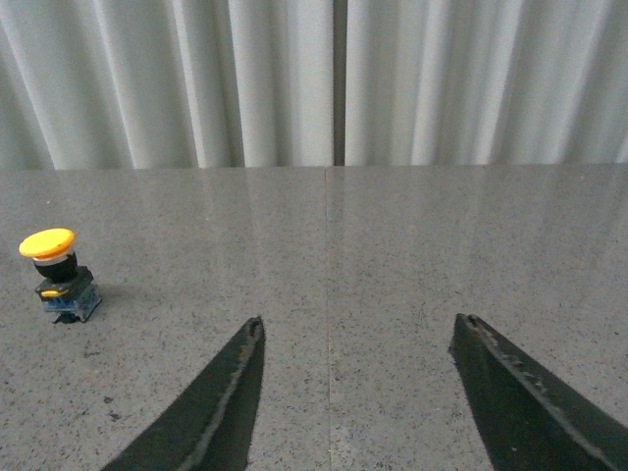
Of the yellow button near (58, 274) and the point at (560, 169), the one farther from the camera is the point at (560, 169).
In this image, the depth of the point at (486, 146) is roughly 66.9 centimetres.
From where the picture was taken, the point at (603, 388) is about 27.6 centimetres away.
The point at (54, 98) has a depth from the camera of 61.7 centimetres.
The distance between the lens and the point at (550, 213) is 50.6 centimetres.
The range from the camera to the point at (106, 370) is 29.0 centimetres.
Measured in 3D, the distance from the point at (550, 213) to the yellow button near (58, 274) is 55.3 centimetres.
